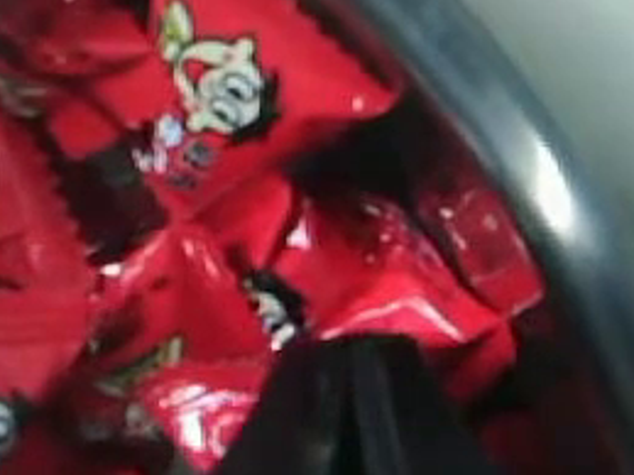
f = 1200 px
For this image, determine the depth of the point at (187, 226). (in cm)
around 13.8 cm
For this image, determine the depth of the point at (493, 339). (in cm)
around 13.5 cm
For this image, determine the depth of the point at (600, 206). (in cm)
around 11.5 cm
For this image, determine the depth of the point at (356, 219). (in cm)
around 14.0 cm
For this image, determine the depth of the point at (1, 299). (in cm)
around 13.3 cm
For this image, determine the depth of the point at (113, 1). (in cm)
around 13.4 cm
